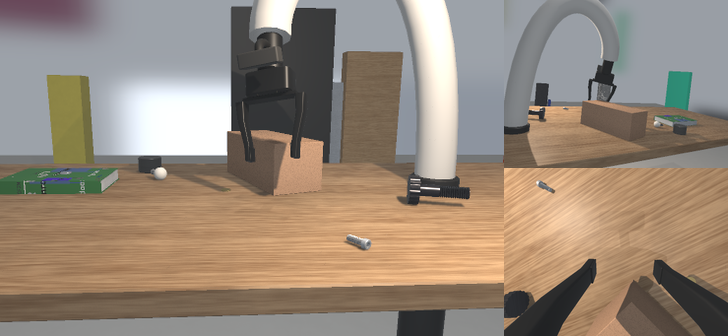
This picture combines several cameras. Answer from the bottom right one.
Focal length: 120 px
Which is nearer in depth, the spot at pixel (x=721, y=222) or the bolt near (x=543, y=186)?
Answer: the spot at pixel (x=721, y=222)
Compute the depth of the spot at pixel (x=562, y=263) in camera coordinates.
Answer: roughly 23.6 cm
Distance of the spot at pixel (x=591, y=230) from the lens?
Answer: roughly 22.4 cm
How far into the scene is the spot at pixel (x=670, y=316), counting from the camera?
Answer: roughly 19.9 cm
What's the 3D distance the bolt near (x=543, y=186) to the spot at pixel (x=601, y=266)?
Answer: roughly 19.1 cm
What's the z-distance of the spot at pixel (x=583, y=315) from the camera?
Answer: roughly 23.1 cm
